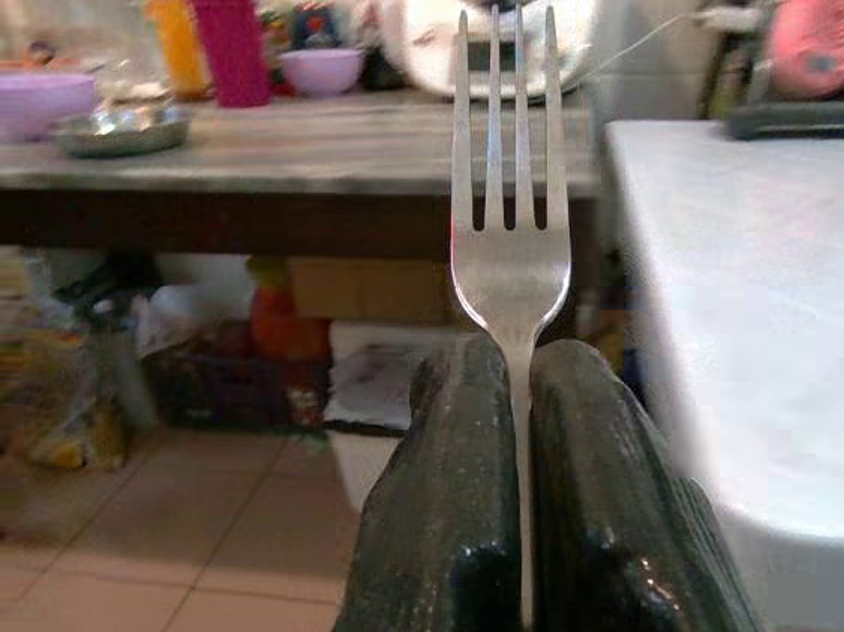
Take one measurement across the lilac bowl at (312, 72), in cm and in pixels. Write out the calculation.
Actual span ≈ 12.2 cm
Opposite edges: (286, 74), (361, 70)
Apparent span = √((361 − 286)² + (74 − 70)²) = 75 px
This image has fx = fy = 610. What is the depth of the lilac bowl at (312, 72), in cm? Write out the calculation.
Distance from the camera = focal length × actual span ÷ apparent span = 610 × 12.2 ÷ 75 = 99.2 cm
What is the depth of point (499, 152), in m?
0.13
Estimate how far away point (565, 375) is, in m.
0.08
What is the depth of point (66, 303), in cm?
124.8
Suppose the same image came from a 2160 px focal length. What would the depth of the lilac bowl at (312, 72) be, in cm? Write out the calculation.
Distance from the camera = focal length × actual span ÷ apparent span = 2160 × 12.2 ÷ 75 = 351.4 cm
